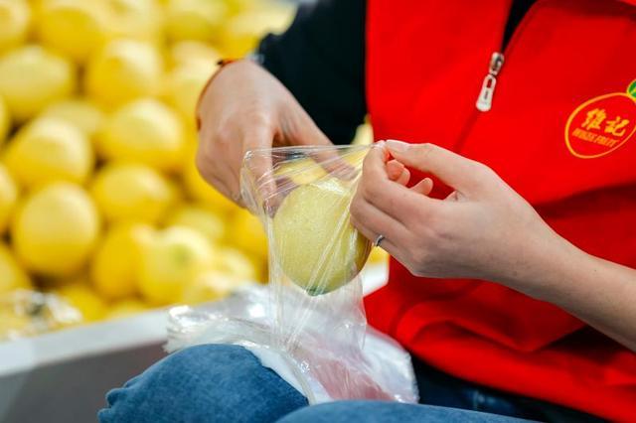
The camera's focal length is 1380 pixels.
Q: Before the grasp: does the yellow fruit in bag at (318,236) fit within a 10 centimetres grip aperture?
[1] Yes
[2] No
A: [1]
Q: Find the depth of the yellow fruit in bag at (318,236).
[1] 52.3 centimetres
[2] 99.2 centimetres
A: [2]
